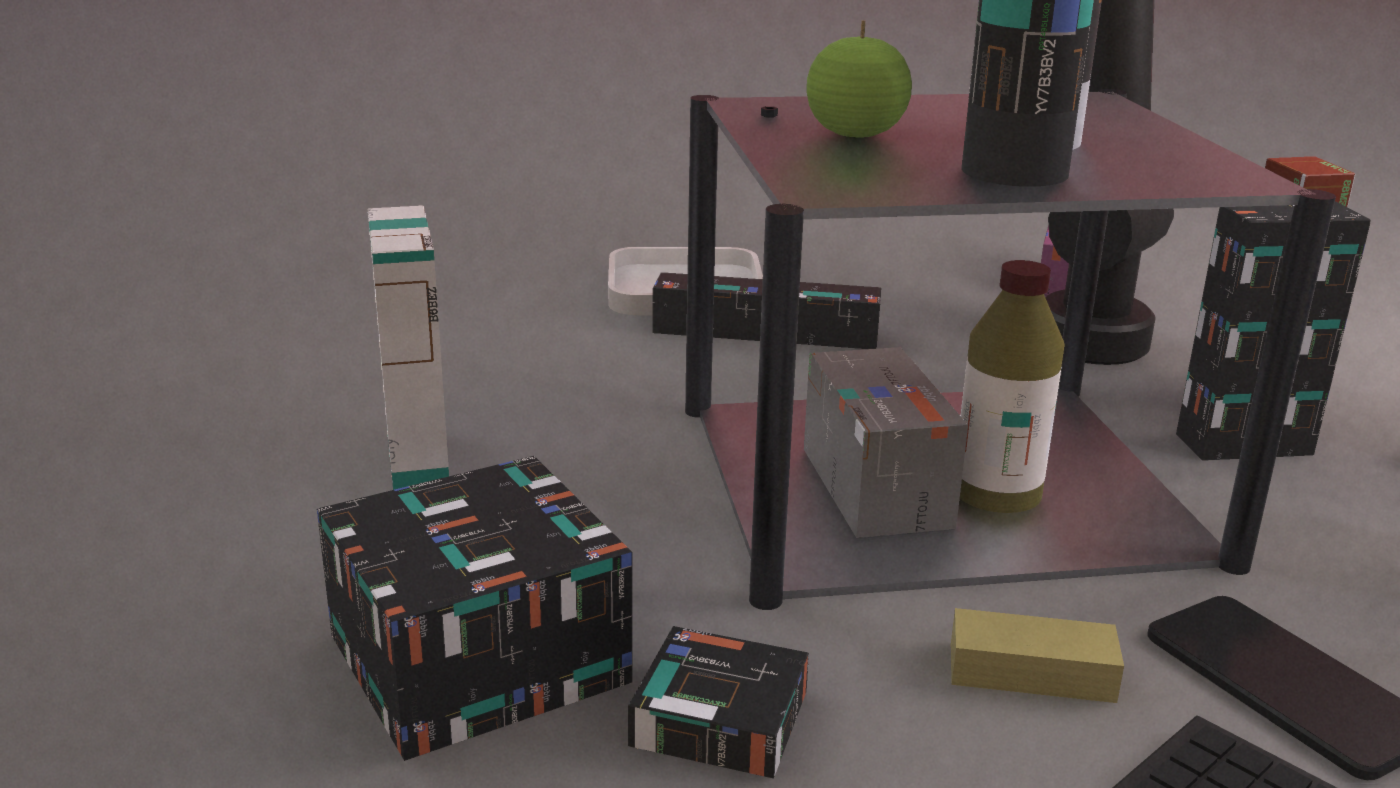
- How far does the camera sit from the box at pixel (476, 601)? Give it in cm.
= 63.8
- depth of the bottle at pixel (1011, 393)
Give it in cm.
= 83.8
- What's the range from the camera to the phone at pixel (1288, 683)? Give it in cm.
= 71.0
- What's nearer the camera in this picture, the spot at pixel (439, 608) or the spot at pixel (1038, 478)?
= spot at pixel (439, 608)
